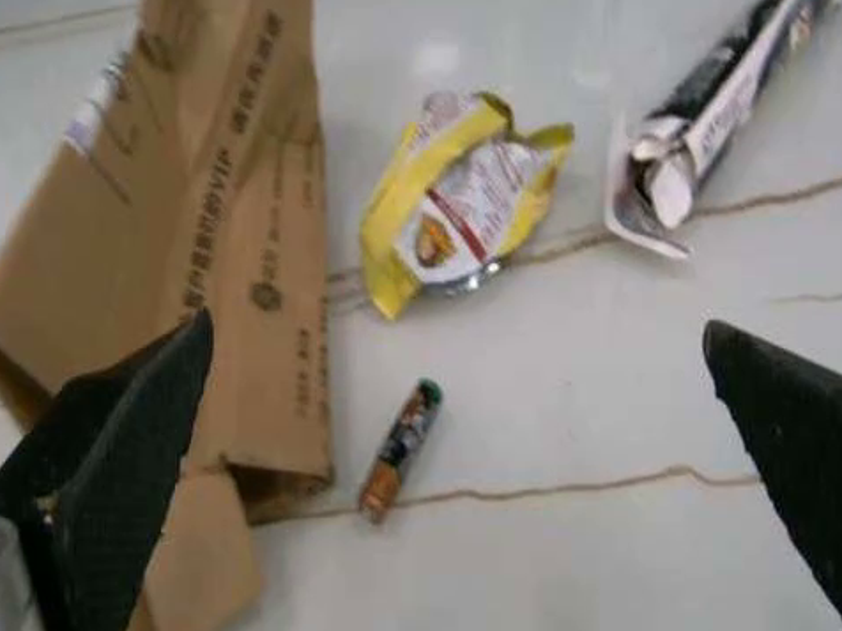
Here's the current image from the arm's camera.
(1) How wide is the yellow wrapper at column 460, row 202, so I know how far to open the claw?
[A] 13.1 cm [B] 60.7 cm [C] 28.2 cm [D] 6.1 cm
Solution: [D] 6.1 cm
